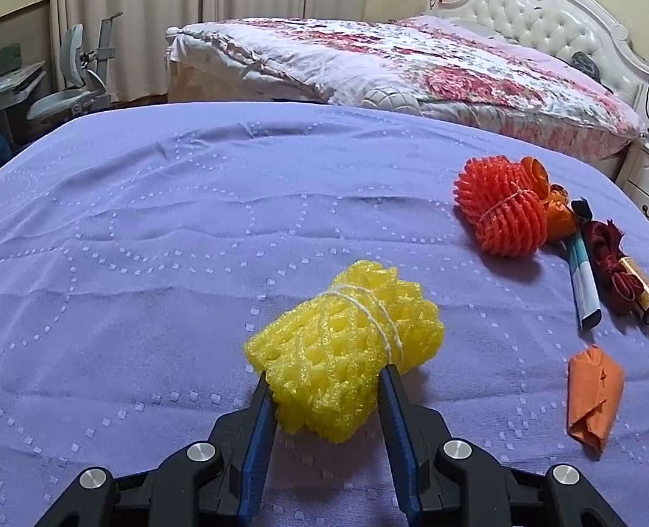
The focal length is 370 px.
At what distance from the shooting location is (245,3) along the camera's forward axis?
221.4cm

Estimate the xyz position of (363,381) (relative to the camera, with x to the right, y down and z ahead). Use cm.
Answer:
(1.2, 3.6, 10.8)

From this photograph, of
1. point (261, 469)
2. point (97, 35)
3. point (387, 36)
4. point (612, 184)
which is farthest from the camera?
point (97, 35)

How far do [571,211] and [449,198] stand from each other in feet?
0.32

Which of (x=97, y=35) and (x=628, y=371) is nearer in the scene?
(x=628, y=371)

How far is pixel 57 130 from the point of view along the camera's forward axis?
0.38 meters

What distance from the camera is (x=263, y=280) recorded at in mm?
190

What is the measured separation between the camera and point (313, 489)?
0.374ft

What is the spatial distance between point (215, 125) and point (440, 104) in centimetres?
42.9

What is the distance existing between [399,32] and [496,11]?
3.466ft

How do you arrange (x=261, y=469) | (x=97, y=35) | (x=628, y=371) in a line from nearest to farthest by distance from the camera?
(x=261, y=469), (x=628, y=371), (x=97, y=35)

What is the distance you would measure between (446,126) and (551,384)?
0.35 m

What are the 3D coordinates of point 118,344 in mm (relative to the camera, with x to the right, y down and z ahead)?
(-98, 36, 152)

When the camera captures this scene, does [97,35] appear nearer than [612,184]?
No

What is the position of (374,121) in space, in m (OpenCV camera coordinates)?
(0.055, -0.159, 0.389)

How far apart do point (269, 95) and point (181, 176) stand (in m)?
0.56

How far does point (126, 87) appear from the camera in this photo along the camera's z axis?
7.226ft

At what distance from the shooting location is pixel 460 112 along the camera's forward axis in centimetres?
62.0

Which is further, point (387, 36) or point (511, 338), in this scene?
point (387, 36)

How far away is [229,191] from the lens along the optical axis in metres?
0.26

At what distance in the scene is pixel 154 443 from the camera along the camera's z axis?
0.12 metres

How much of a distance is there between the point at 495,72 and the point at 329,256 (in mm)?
1057

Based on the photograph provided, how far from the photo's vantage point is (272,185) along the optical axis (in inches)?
10.41
